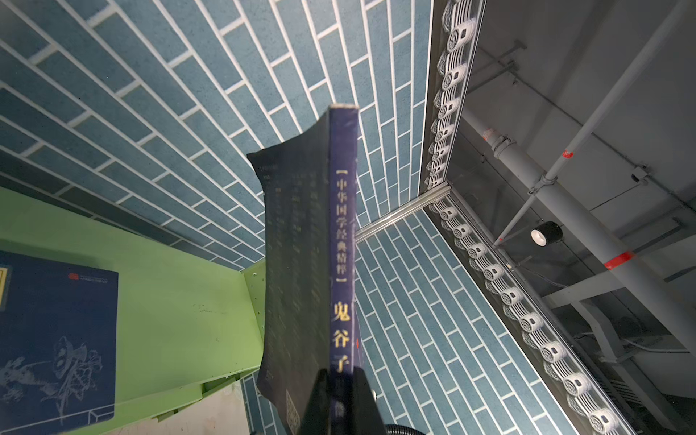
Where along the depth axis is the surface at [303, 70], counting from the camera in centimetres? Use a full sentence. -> In this image, the depth of the surface at [303, 70] is roughly 40.3 centimetres.
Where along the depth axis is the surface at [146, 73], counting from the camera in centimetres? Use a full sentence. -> In this image, the depth of the surface at [146, 73] is roughly 33.0 centimetres.
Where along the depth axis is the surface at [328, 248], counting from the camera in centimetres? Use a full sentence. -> In this image, the depth of the surface at [328, 248] is roughly 8.7 centimetres.
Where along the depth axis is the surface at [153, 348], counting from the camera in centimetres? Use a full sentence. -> In this image, the depth of the surface at [153, 348] is roughly 28.6 centimetres.
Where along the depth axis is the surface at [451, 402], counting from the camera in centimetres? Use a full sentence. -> In this image, the depth of the surface at [451, 402] is roughly 69.1 centimetres.
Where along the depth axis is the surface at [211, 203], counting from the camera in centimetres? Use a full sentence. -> In this image, the depth of the surface at [211, 203] is roughly 54.9 centimetres.
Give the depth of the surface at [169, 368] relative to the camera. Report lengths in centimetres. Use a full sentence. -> Relative to the camera, the surface at [169, 368] sits at a depth of 29.3 centimetres.
